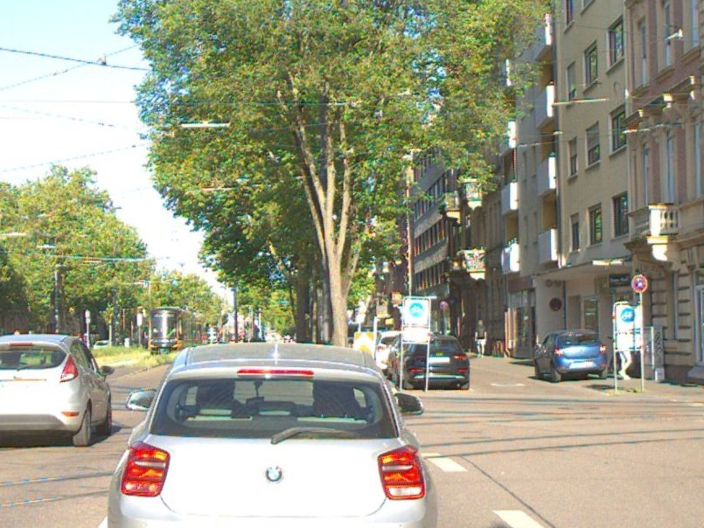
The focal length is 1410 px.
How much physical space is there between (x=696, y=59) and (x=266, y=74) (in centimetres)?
1291

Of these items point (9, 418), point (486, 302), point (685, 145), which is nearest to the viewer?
point (9, 418)

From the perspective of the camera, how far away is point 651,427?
20.9 metres

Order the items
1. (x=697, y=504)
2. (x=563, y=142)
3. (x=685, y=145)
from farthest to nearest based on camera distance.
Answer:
(x=563, y=142), (x=685, y=145), (x=697, y=504)

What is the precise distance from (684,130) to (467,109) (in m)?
13.3

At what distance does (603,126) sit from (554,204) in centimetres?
1130

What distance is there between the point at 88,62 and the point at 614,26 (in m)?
31.1

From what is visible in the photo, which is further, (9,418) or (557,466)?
(9,418)

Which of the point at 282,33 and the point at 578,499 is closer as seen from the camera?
the point at 578,499

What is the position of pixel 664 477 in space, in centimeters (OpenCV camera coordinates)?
(318, 208, 1436)

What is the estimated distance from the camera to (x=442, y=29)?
4557 centimetres

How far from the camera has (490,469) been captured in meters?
14.7

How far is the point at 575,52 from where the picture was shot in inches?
2145

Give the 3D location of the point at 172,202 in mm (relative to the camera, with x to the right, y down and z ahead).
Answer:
(-9988, -3274, 78705)

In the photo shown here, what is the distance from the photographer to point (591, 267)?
4775 centimetres

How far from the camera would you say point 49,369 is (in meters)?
17.6

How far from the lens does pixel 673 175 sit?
137ft

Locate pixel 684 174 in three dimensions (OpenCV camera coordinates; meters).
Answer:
(9.33, -2.39, 39.96)

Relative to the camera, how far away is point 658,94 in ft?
139

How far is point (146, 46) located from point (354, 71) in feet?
26.3

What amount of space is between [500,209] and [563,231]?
1601 cm

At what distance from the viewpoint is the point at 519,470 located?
14.7 m

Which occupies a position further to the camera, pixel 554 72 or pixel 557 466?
pixel 554 72
